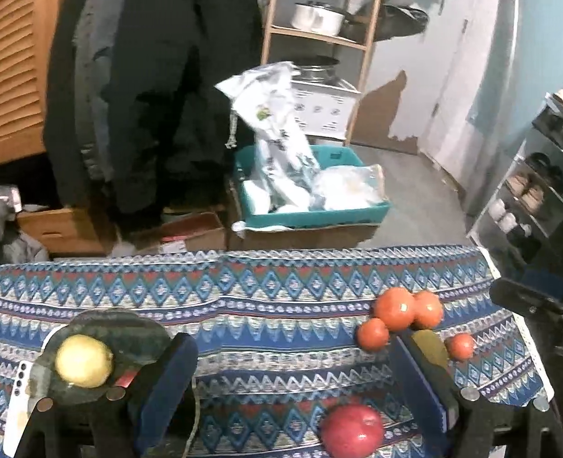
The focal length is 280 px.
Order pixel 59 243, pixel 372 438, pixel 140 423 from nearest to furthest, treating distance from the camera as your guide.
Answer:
pixel 140 423, pixel 372 438, pixel 59 243

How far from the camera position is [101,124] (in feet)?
1.49

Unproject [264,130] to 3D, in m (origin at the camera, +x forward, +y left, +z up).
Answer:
(0.546, 0.036, 0.202)

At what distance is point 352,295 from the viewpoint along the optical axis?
432mm

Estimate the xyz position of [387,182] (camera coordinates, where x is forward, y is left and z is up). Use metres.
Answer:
(1.471, -0.588, 0.268)

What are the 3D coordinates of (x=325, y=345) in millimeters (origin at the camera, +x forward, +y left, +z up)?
(364, -62, -163)

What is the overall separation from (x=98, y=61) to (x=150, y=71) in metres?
0.12

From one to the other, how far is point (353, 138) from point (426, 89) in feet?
2.07

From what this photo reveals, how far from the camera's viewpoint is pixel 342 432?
0.750ft

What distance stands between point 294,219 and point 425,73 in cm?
158.2

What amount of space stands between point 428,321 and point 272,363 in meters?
0.25

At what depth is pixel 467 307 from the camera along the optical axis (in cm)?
44.4

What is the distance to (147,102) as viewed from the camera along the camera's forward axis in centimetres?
44.1

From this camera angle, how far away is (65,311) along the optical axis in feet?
1.08

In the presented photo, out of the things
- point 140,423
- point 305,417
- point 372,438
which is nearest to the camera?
point 140,423

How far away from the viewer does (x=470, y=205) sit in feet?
4.53

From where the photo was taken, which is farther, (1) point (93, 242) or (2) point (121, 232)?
(2) point (121, 232)

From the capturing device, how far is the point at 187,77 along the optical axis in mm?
493

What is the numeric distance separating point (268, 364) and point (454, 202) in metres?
1.61

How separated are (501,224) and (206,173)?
1247mm

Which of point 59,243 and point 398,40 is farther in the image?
point 398,40

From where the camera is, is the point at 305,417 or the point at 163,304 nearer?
the point at 305,417

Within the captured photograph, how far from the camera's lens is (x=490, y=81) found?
115.1 centimetres
